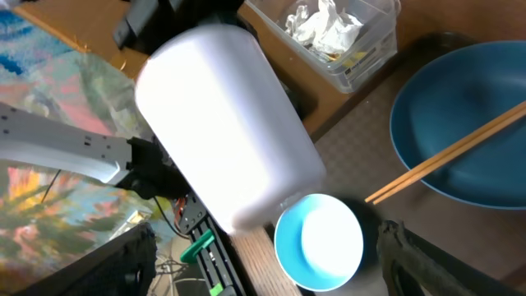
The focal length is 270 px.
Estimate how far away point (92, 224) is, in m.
1.325
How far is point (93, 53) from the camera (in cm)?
82.0
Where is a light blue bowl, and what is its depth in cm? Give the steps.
Pixel: (309, 278)
Endpoints: (284, 270), (355, 217)
Span in the image = √((355 − 284)² + (270 − 217)²) = 89 px
Actual span ≈ 11.7 cm
Distance from the camera = focal length × actual span ÷ span in the image = 270 × 11.7 ÷ 89 = 35.5 cm
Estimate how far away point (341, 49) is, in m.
0.444
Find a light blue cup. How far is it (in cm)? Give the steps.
Pixel: (318, 247)
Endpoints: (283, 270), (355, 218)
Span in the image = √((355 − 283)² + (270 − 218)²) = 89 px
Actual span ≈ 11.7 cm
Distance from the camera = focal length × actual span ÷ span in the image = 270 × 11.7 ÷ 89 = 35.5 cm
